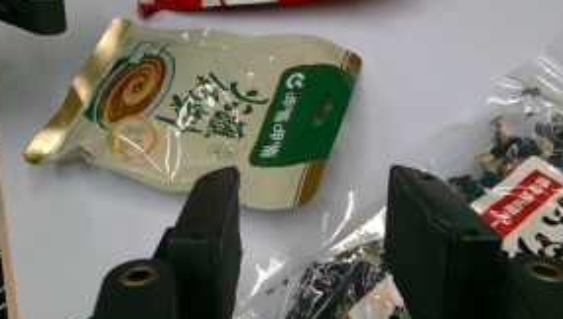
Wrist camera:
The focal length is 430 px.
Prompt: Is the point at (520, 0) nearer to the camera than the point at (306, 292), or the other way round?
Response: The point at (306, 292).

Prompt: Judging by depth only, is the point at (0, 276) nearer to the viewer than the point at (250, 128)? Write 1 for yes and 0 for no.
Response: 0

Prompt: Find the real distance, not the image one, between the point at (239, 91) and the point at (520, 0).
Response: 19.2 cm.

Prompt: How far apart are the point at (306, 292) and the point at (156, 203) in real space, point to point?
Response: 10.2 cm.

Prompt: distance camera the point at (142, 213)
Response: 23.3 cm.

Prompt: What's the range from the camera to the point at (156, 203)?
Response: 23.6 cm.

